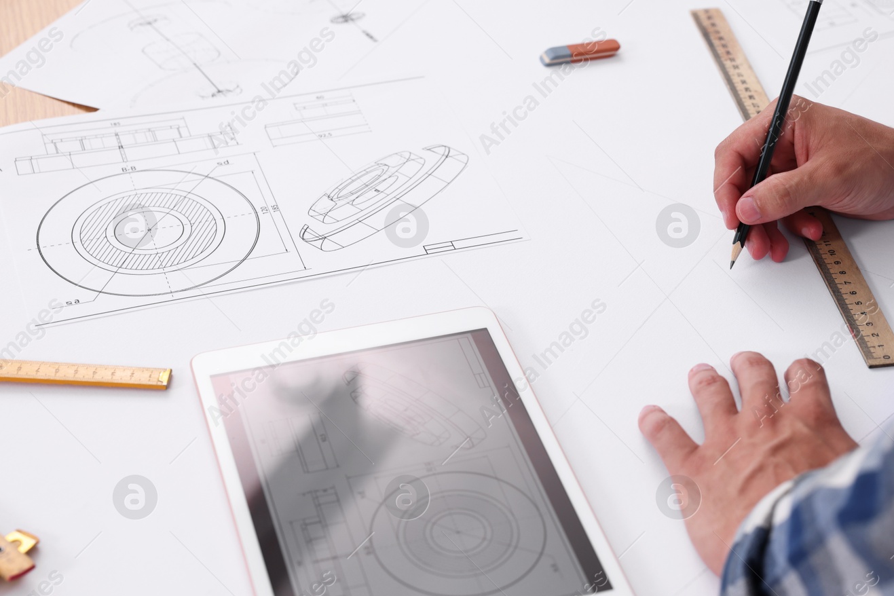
How far away does the eraser sit from the point where this was shot?
[A] 156.2 centimeters
[B] 75.8 centimeters
[C] 36.8 centimeters
Answer:
B
camera to the point at column 367, row 378 distance pls
[A] 25.8 centimeters
[B] 55.6 centimeters
Answer:
B
is the point at column 878, row 328 nearer to camera compared to the tablet
[A] No
[B] Yes
Answer:
A
The wooden ruler @ column 831, row 239 is how far from the camera?
[A] 67.5 centimeters
[B] 141.1 centimeters
Answer:
A
In this image, is the point at column 347, row 43 over 200 centimeters away from the camera?
[A] No
[B] Yes
Answer:
A
How far back from the lens is the point at column 837, row 590?
[A] 81.9 centimeters
[B] 45.1 centimeters
Answer:
B
